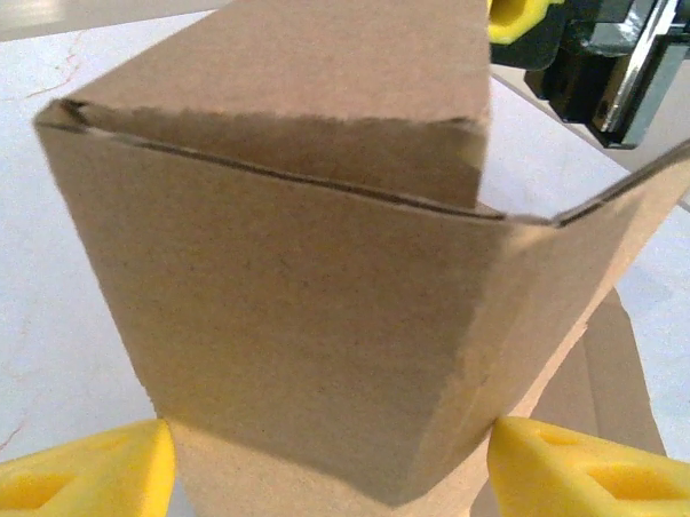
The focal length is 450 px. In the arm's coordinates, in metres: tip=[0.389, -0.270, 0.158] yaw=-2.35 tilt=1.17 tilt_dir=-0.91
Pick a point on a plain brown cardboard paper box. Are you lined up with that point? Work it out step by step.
Plain brown cardboard paper box: pixel (290, 211)
Where the gripper would land if lowered straight down: below the picture
Offset right in the picture ≈ -0.022 m
Offset up in the picture ≈ 0.001 m
Picture right, in the arm's axes = (cos(yaw), sin(yaw)) = (cos(-2.35), sin(-2.35)) = (-0.703, -0.711)
Picture up, in the arm's axes = (-sin(yaw), cos(yaw)) = (0.711, -0.703)
Move = offset right · picture right + offset up · picture up = -0.022 · (-0.703, -0.711) + 0.001 · (0.711, -0.703) = (0.016, 0.015) m
Goal = tip + move = (0.389, -0.270) + (0.016, 0.015) = (0.405, -0.255) m
Distance to move = √(0.016² + 0.015²) = 0.022 m
Lined up (within 0.02 m)? 0.022 ≥ 0.02, so no
